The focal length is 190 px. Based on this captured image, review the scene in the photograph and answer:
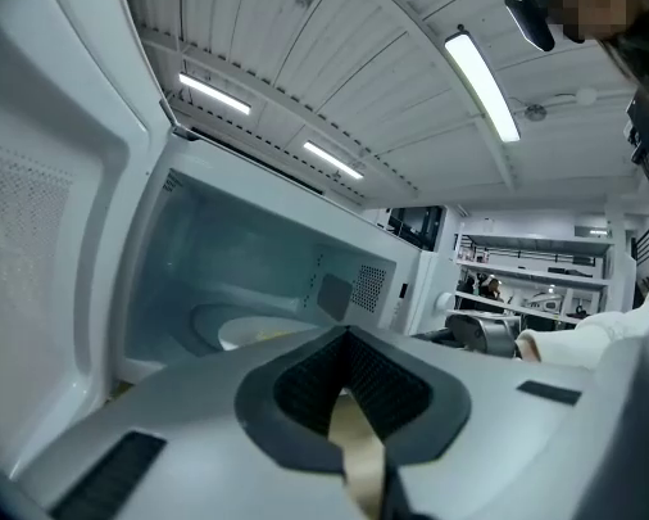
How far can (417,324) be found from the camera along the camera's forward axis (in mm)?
262

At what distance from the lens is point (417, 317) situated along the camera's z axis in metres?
0.263

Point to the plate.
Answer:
(237, 326)

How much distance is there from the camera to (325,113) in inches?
89.67

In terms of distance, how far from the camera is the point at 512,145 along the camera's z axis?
1.414 m

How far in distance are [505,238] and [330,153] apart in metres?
2.872

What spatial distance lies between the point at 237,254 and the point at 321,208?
293mm

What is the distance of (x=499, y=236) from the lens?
191.1cm

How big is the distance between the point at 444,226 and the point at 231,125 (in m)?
4.888

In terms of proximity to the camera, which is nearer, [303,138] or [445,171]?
[445,171]

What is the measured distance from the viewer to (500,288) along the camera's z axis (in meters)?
2.285

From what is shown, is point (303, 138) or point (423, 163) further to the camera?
point (303, 138)

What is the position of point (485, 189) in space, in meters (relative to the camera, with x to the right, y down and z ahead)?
(2.642, -1.109, 2.409)

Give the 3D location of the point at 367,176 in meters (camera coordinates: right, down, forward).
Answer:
(0.847, -1.672, 3.573)

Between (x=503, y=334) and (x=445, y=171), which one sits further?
(x=445, y=171)

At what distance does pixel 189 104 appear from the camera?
2.538 m

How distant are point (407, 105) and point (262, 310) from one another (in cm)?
245.7

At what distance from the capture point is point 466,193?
268.3 cm
